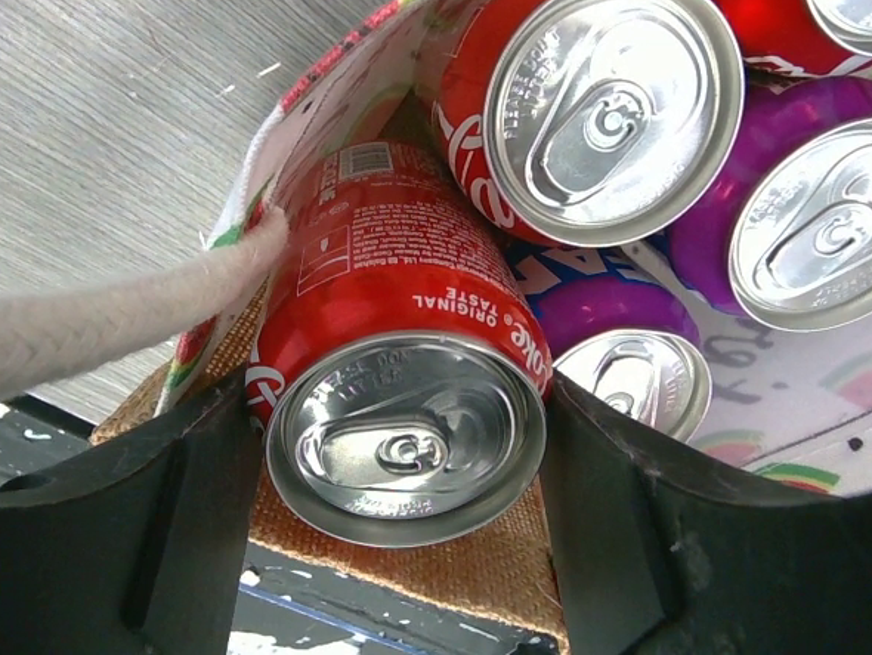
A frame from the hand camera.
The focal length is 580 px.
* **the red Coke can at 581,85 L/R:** right
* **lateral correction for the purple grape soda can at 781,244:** right
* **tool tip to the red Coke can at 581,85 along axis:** 0.027 meters
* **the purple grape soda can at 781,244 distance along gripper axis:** 0.018 meters
